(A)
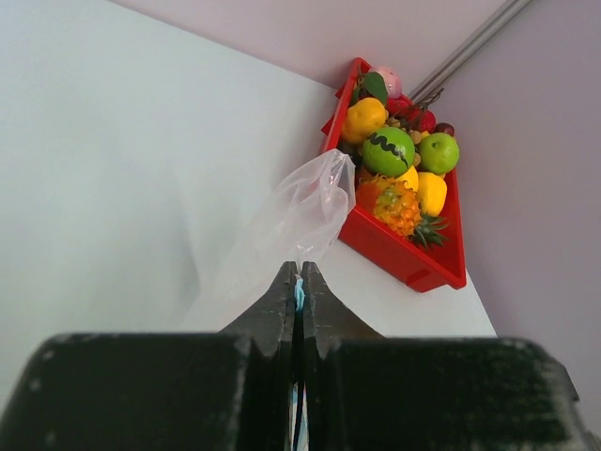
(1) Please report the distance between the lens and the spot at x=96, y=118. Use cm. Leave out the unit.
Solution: 41.3
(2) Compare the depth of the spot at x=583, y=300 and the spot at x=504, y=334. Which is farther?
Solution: spot at x=504, y=334
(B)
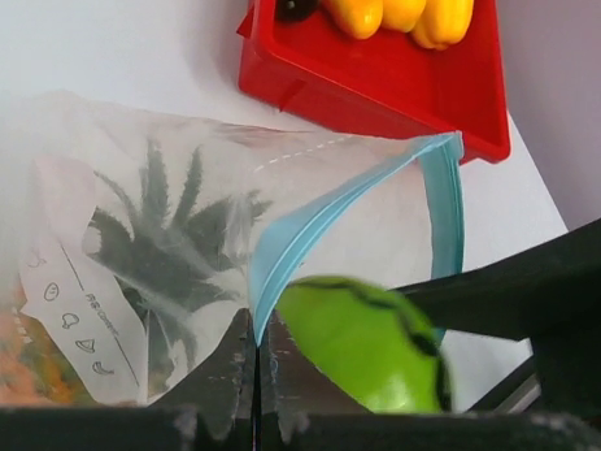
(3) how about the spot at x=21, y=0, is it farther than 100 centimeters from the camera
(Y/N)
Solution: N
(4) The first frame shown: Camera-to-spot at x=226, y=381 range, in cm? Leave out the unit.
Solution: 3.3
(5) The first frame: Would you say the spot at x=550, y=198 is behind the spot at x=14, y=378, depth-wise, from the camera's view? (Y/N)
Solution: Y
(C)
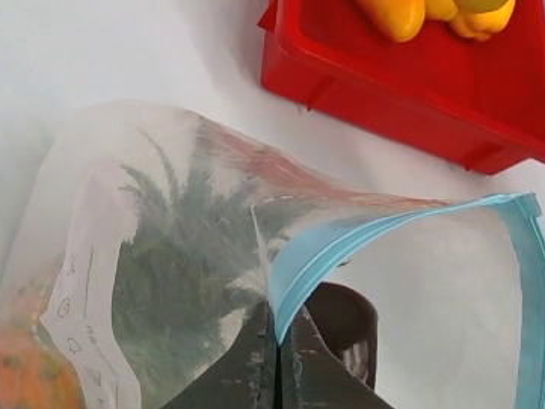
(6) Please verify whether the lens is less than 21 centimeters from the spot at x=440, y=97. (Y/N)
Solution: N
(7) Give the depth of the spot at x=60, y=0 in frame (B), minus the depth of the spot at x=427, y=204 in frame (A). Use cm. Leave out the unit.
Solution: -25.9
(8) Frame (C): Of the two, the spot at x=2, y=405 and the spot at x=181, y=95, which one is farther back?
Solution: spot at x=181, y=95
